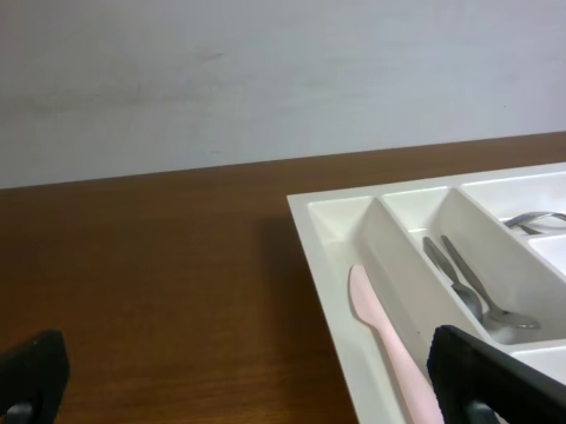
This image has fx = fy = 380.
How far must the fingertips go to be at the tray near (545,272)? (in mm) Return JSON.
Answer: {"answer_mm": 293}
how much distance between gripper fingers and the thin metal utensil near (528,217)
(in mm) Return JSON.
Answer: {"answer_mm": 417}
